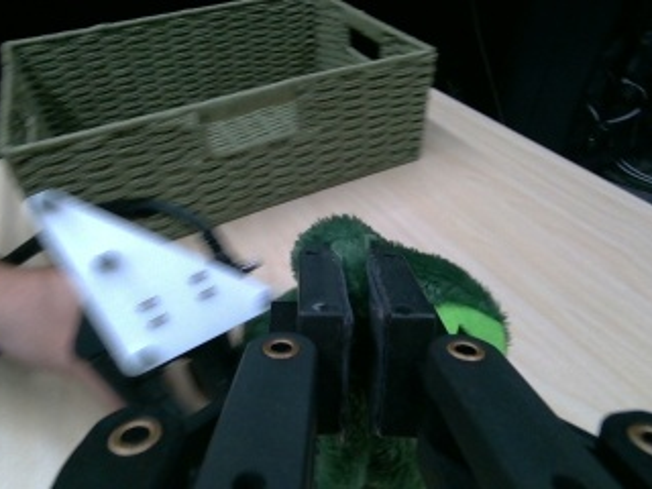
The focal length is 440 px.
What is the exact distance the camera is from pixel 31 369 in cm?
30.6

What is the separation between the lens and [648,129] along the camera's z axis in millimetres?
1573

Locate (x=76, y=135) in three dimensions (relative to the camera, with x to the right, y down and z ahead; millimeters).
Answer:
(-183, -80, 314)

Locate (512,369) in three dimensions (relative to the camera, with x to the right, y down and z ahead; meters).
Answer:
(0.027, 0.018, 0.067)

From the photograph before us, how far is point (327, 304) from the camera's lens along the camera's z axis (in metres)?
0.08

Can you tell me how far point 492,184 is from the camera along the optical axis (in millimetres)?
467

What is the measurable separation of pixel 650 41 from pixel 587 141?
31.0 centimetres

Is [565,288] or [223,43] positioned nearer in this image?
[565,288]

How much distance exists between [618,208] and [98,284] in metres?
0.46

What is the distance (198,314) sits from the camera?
0.17m

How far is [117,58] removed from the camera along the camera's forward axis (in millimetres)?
514

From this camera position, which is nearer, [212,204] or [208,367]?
[208,367]

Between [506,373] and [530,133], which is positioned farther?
[530,133]

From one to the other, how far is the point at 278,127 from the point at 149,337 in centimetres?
26.7

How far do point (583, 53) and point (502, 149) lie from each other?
0.95m

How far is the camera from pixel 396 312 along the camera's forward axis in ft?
0.25

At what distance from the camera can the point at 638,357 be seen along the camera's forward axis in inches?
12.54
